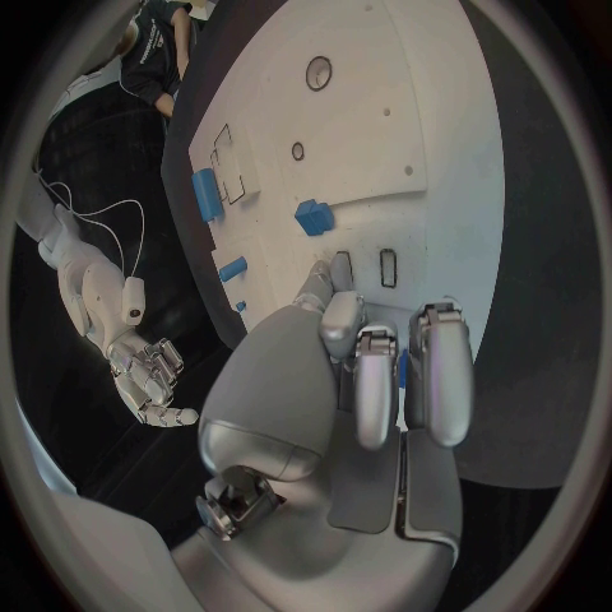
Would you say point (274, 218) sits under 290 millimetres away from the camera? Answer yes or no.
Yes

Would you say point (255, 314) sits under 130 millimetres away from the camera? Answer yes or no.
No

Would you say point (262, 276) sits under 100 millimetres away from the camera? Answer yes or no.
No

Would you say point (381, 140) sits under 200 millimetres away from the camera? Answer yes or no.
Yes

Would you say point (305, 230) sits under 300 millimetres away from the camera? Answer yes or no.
Yes

